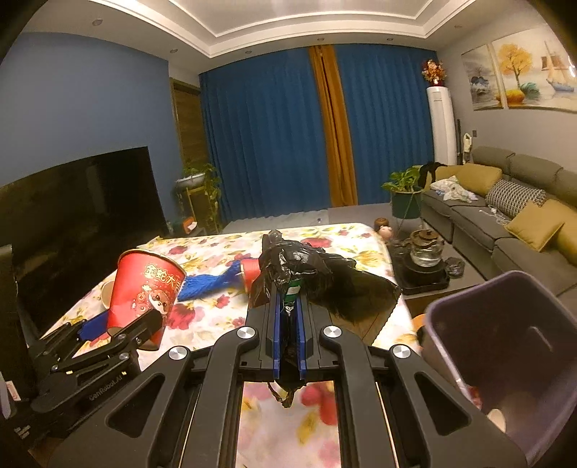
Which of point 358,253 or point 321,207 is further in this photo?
point 321,207

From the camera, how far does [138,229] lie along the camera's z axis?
4.778 ft

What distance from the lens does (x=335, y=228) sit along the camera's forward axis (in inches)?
24.52

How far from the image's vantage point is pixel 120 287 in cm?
15.6

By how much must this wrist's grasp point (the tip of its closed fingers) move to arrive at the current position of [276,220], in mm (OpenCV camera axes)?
(-143, -253, 2939)

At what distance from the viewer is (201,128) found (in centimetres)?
285.4

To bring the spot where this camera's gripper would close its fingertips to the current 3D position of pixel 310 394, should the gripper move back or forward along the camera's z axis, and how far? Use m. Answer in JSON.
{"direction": "forward", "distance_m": 0.070}

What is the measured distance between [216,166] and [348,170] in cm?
190.3

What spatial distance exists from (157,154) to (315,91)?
2.155 metres

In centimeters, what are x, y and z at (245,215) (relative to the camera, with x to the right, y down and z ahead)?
(-63.3, -31.6, 335.0)

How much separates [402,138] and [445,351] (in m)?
3.234

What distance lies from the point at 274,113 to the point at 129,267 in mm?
3107

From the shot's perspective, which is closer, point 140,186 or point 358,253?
point 358,253

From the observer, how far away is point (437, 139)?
2355 millimetres

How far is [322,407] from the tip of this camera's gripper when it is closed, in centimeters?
15.6

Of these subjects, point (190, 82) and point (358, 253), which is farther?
point (190, 82)

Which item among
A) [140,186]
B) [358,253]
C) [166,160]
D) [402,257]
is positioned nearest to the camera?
[358,253]

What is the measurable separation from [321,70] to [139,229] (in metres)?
2.926

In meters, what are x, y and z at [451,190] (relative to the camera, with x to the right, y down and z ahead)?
(1.583, -0.447, 1.696)

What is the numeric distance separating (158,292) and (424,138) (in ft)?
11.427

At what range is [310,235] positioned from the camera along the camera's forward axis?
23.90 inches

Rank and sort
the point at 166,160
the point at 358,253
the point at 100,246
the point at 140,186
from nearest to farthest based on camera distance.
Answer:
the point at 358,253, the point at 100,246, the point at 140,186, the point at 166,160

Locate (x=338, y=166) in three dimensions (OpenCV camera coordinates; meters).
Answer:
(0.706, -0.961, 2.921)

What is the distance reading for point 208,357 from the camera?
0.064m

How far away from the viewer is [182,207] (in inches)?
84.47

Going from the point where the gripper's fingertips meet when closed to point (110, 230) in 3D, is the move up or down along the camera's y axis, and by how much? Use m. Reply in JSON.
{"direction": "up", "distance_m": 0.080}

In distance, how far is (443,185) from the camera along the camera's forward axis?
71.28 inches
